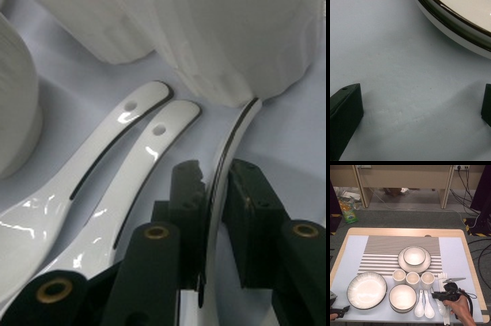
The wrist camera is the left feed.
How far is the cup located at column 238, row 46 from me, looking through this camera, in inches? Approximately 3.3 inches
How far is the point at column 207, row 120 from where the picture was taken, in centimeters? Approximately 12.6 centimeters
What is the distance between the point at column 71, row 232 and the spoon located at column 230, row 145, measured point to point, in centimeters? Approximately 8.6 centimeters
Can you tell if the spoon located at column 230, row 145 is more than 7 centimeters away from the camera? Yep
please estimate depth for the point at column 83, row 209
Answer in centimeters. Approximately 13.9 centimeters
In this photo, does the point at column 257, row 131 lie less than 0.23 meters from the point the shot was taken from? Yep
